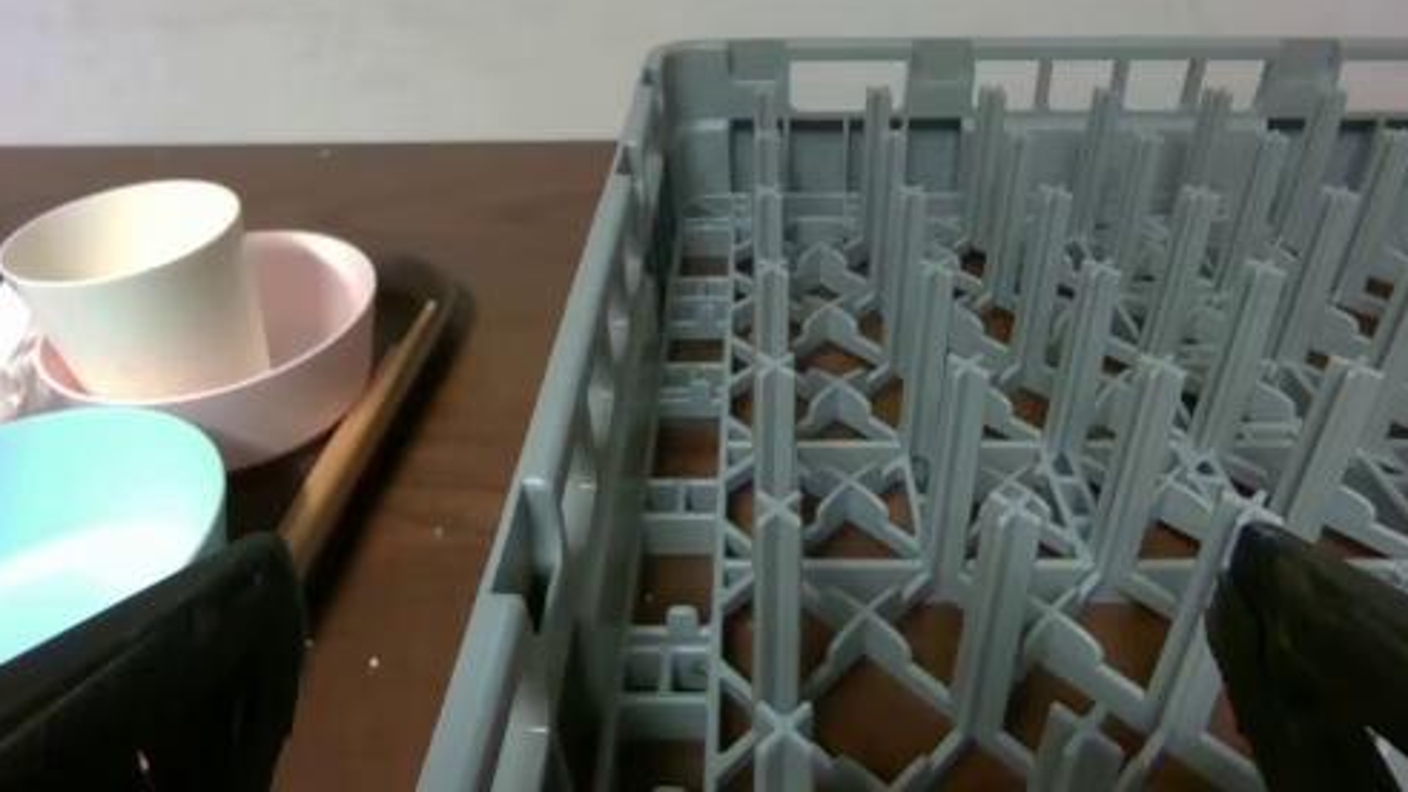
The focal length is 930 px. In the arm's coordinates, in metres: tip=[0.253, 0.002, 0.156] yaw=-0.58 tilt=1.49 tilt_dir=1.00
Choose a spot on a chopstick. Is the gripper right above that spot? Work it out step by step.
Chopstick: at (345, 451)
Spot straight below the gripper: below the picture
Gap right in the picture ≈ -0.149 m
Gap up in the picture ≈ 0.191 m
Picture right, in the arm's axes = (cos(yaw), sin(yaw)) = (cos(-0.58), sin(-0.58)) = (0.836, -0.548)
Picture up, in the arm's axes = (-sin(yaw), cos(yaw)) = (0.548, 0.836)
Move = gap right · picture right + gap up · picture up = -0.149 · (0.836, -0.548) + 0.191 · (0.548, 0.836) = (-0.020, 0.241) m
New position = tip + move = (0.253, 0.002) + (-0.020, 0.241) = (0.233, 0.243) m
Length of the move = √((-0.020)² + 0.241²) = 0.242 m
Lined up (within 0.02 m)? 0.242 ≥ 0.02, so no
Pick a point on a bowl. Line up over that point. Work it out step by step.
Bowl: at (265, 414)
Spot straight below the gripper: below the picture
Gap right in the picture ≈ -0.174 m
Gap up in the picture ≈ 0.193 m
Picture right, in the arm's axes = (cos(yaw), sin(yaw)) = (cos(-0.58), sin(-0.58)) = (0.836, -0.548)
Picture up, in the arm's axes = (-sin(yaw), cos(yaw)) = (0.548, 0.836)
Move = gap right · picture right + gap up · picture up = -0.174 · (0.836, -0.548) + 0.193 · (0.548, 0.836) = (-0.040, 0.257) m
New position = tip + move = (0.253, 0.002) + (-0.040, 0.257) = (0.213, 0.259) m
Length of the move = √((-0.040)² + 0.257²) = 0.260 m
Lined up to begin with (within 0.02 m)? 0.260 ≥ 0.02, so no
